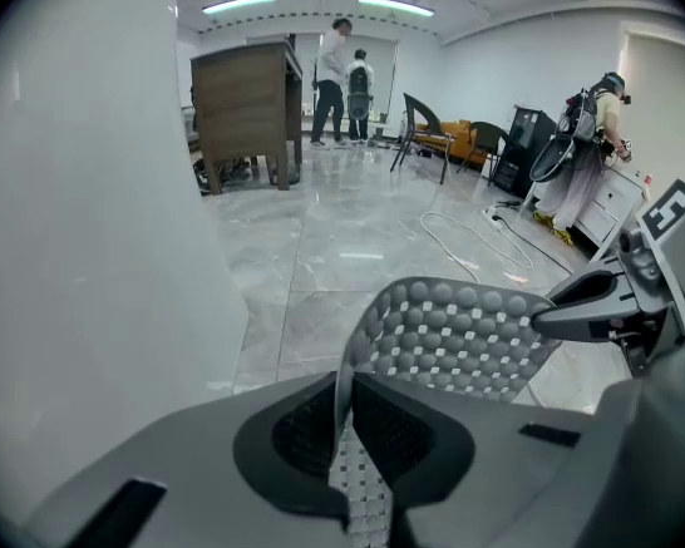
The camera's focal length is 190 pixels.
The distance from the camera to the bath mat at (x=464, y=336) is 16.6 cm.
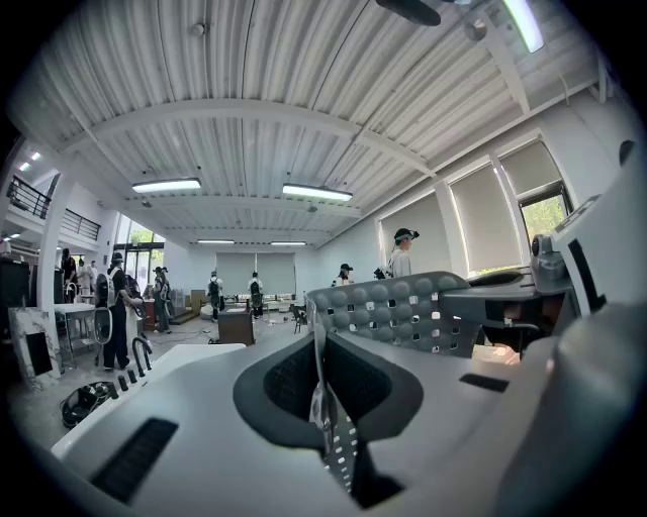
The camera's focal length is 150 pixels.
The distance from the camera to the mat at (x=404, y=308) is 18.0 cm.
